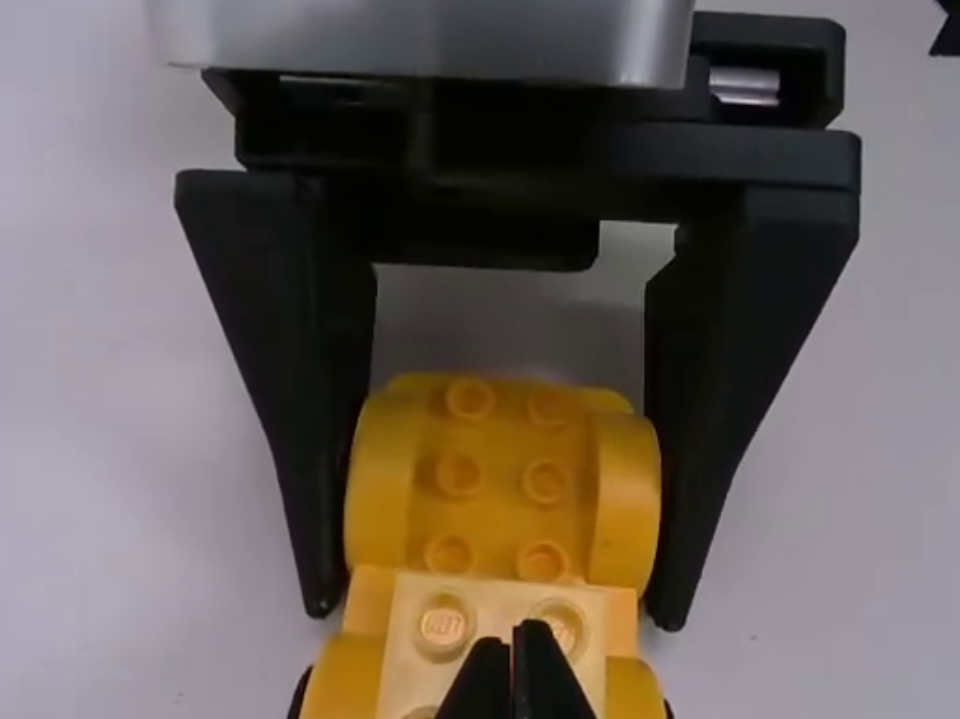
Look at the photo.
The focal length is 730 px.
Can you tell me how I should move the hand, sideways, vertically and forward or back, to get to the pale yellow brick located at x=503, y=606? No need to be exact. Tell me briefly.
0cm left, 0cm up and 1cm forward in the gripper frame.

